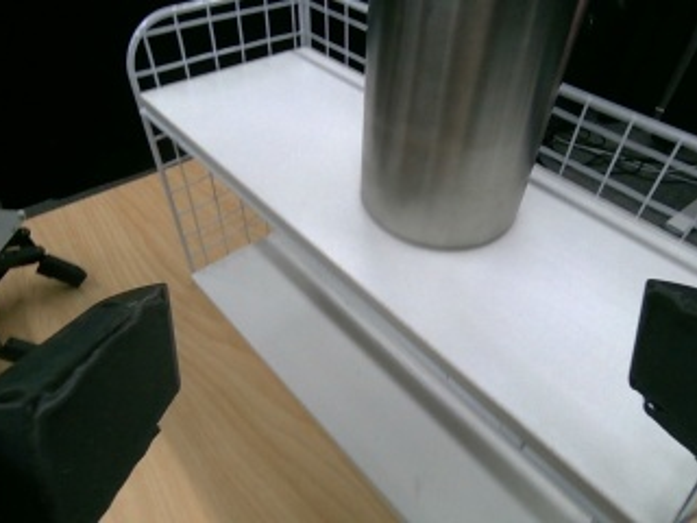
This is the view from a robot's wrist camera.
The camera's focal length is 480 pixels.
Operator: Compute the depth of the cylinder at (458, 107) in camera coordinates. It may not be in the frame, in which case answer "unknown".
Robot: ~18.5 centimeters.
Operator: what is distance of the point at (275, 81) to the camera
Robot: ~36.4 centimeters.
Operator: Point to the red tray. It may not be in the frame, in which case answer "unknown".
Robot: unknown
Operator: Give a pixel on a white shelf, and its distance along the optical axis in cm. It may not be in the frame, in which case answer "unknown".
Robot: (262, 120), 32.1 centimeters
Operator: At what distance from the camera does the point at (347, 406) appear?
Robot: ~39.4 centimeters.
